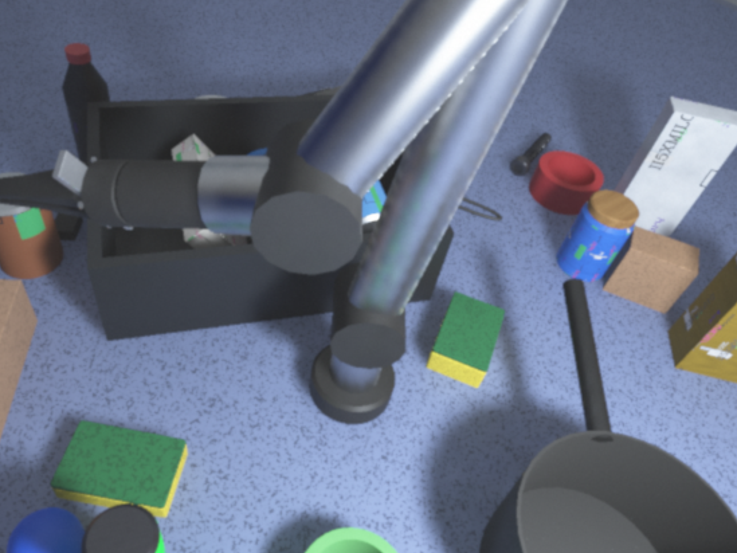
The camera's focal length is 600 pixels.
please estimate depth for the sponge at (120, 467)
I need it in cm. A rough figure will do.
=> ~55 cm.
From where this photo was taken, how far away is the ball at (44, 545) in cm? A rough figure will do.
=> ~46 cm.
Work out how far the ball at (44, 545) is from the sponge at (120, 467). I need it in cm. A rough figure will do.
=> ~9 cm.
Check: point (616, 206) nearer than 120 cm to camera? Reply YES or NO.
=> YES.
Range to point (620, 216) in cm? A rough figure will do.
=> ~79 cm.
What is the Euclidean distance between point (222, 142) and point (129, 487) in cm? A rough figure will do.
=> ~50 cm.
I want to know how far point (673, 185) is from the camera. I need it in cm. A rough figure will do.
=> ~87 cm.
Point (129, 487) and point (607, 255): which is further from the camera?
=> Point (607, 255).
